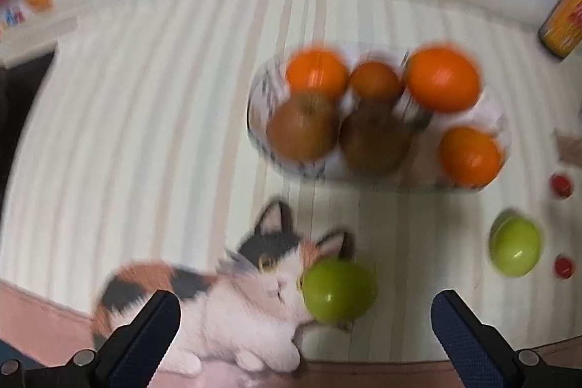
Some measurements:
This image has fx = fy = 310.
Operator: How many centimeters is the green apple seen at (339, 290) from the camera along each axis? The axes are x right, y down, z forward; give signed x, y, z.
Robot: (2.7, 6.6, 22.6)
